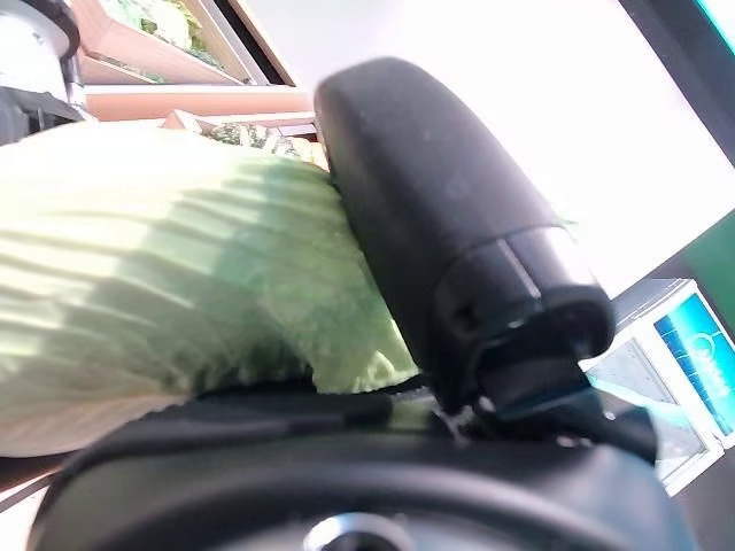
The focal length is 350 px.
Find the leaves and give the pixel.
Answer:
(173, 288)

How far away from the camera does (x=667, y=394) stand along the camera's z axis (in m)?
1.25
